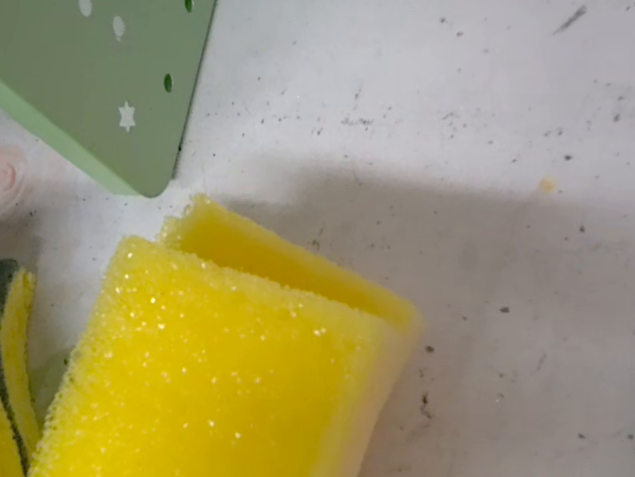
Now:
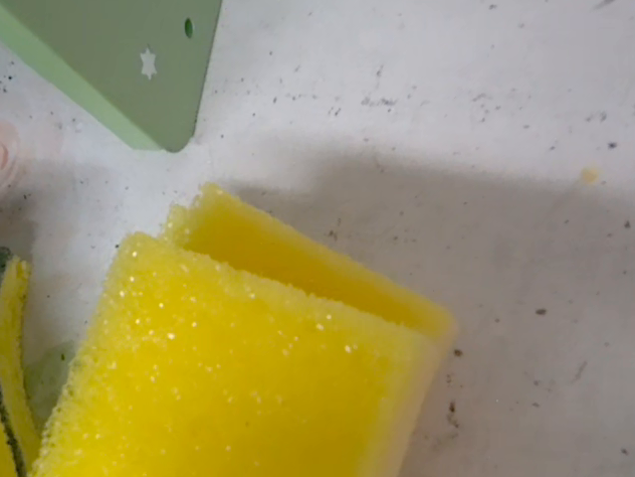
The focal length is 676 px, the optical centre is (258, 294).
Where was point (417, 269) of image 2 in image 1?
[392, 273]
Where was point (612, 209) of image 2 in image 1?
[568, 215]
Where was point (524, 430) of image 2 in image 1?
[491, 418]
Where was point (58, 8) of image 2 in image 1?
[63, 38]
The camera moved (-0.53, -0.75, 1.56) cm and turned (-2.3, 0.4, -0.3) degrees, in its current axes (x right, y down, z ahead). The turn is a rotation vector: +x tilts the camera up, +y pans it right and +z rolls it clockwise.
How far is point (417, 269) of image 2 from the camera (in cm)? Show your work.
In image 1: (392, 273)
Lens distortion: small
Corrected for the turn = (392, 273) rotated by (2.3, -0.4, 0.3) degrees = (388, 247)
Disparity in x = 388 - 417 = -29 px
Pixels from centre = 388 - 258 = 130 px
Depth = (focal length * move right - pixels from centre * move ahead) / disparity = (676 * (-0.53) - 130 * 1.56) / (-29) = (-358.28 - 202.8) / (-29) = -561.08 / (-29) = 19.3 cm
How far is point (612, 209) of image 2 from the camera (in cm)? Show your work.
In image 1: (568, 215)
Lens distortion: small
Corrected for the turn = (568, 215) rotated by (2.3, -0.4, 0.3) degrees = (564, 189)
Disparity in x = 564 - 612 = -48 px
Pixels from centre = 564 - 258 = 306 px
Depth = (focal length * move right - pixels from centre * move ahead) / disparity = (676 * (-0.53) - 306 * 1.56) / (-48) = (-358.28 - 477.36) / (-48) = -835.64 / (-48) = 17.4 cm
